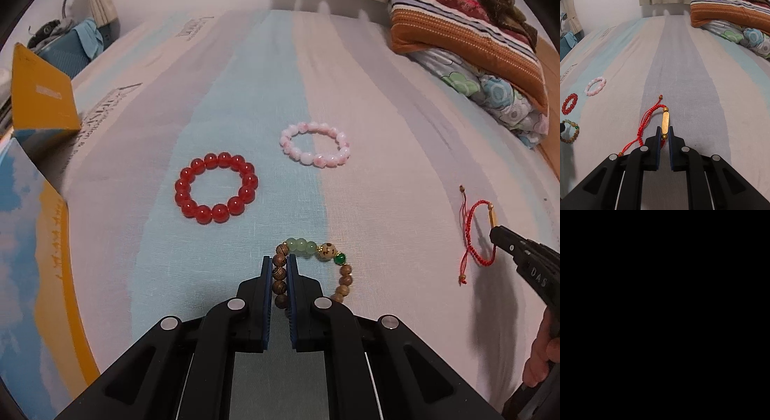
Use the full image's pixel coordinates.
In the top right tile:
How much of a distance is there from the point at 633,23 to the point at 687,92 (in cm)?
87.5

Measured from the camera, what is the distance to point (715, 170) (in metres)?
0.05

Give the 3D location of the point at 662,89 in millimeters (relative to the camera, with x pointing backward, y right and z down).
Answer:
(-196, -5, -32)

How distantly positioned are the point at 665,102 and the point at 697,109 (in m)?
0.06

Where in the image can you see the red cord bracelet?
(640, 131)

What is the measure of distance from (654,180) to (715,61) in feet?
1.09

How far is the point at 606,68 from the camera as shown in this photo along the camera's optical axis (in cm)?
26.9

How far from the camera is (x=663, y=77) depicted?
217 millimetres

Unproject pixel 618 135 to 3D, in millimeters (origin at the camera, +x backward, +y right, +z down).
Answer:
(-146, -78, 51)

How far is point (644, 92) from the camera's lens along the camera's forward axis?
194 millimetres

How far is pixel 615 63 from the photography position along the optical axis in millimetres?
280

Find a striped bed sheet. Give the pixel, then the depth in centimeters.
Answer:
[679, 64], 24.5 centimeters

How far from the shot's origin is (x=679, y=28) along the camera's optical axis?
0.47 meters

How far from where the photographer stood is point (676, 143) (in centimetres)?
8.2

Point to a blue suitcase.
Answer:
(561,48)

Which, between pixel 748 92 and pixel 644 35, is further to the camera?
pixel 644 35

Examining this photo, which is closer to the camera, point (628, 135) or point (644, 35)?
point (628, 135)

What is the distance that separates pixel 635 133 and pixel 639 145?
0.83 inches

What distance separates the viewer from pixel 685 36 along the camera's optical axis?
39.9 centimetres

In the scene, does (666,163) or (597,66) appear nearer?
(666,163)
